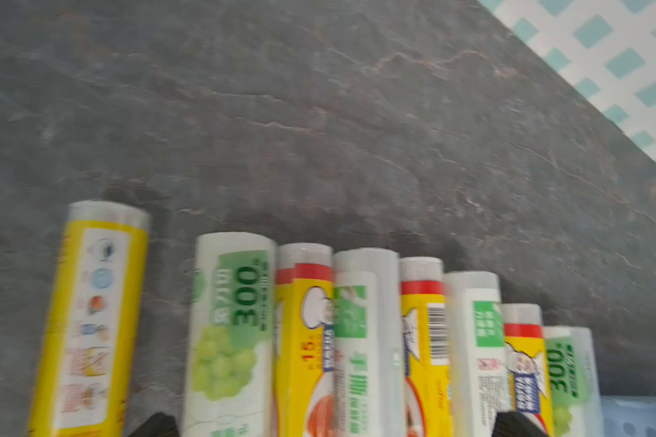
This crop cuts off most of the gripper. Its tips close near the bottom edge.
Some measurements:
Operator: What is the projected distance from the fingertips to the roll at <370, 366> along the approach direction in metres?
Robot: roughly 0.092 meters
Operator: Does the roll at <370, 366> appear on the right-hand side relative to the gripper?
Robot: yep
